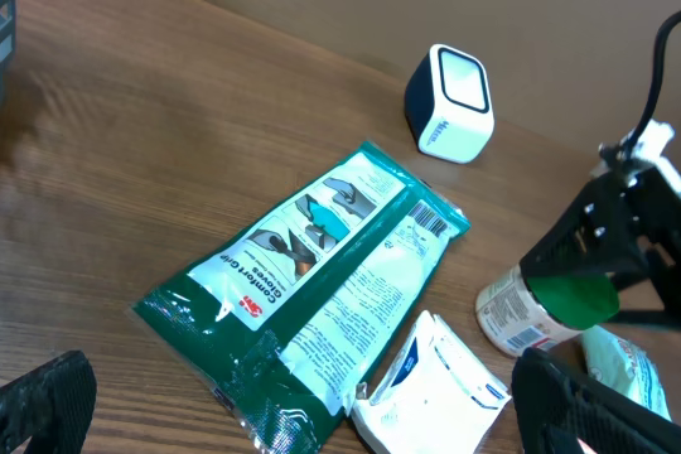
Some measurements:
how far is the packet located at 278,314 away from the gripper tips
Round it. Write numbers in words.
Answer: seven inches
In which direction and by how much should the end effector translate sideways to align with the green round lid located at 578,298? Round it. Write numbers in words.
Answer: right eight inches
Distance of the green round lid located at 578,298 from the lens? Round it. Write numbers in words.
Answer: twelve inches
